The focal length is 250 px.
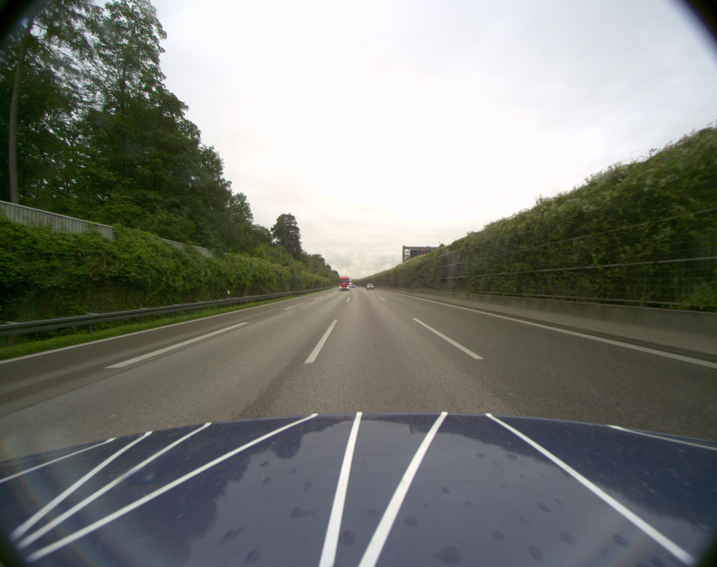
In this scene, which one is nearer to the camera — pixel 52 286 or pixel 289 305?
pixel 52 286

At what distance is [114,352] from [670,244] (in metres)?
14.3

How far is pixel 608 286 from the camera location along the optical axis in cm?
725

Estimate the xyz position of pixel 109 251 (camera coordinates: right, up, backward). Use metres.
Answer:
(-10.56, 1.45, -10.61)

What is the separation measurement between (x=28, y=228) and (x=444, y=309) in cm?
1784

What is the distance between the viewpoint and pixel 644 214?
6481mm

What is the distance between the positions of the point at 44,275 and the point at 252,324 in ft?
21.7

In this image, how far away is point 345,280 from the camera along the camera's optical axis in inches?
2622

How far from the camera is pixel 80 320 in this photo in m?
8.50

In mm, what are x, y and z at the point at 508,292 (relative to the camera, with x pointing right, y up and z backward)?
(7329, -305, -12404)

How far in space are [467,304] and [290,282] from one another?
3156 centimetres

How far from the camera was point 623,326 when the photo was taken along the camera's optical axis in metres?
6.31

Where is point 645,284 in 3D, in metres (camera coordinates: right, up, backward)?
(7.53, 0.04, -6.65)

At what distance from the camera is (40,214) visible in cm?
893

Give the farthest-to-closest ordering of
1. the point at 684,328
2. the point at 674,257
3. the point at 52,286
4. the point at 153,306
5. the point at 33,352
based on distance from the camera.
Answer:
the point at 153,306 > the point at 52,286 > the point at 33,352 > the point at 674,257 > the point at 684,328

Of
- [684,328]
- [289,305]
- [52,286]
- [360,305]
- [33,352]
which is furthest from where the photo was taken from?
[289,305]

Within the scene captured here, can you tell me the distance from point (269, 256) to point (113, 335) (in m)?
28.9

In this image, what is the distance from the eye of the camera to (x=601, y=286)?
7646 millimetres

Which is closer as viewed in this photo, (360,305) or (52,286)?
(52,286)

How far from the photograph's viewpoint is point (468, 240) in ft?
57.3

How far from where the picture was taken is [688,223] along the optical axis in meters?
5.48

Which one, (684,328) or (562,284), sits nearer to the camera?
(684,328)

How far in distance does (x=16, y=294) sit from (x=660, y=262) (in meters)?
18.2
